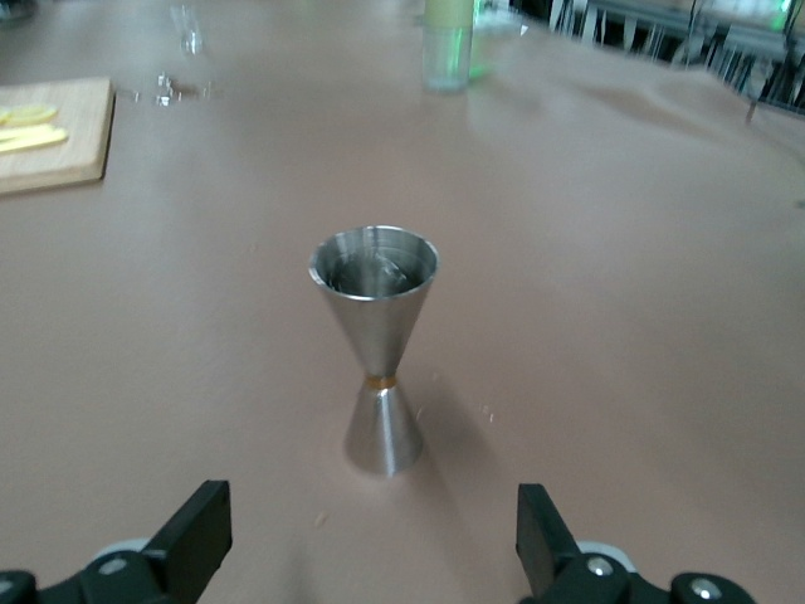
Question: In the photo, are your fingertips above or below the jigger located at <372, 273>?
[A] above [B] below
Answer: B

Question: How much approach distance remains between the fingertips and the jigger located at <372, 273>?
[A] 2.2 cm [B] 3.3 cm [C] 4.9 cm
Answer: C

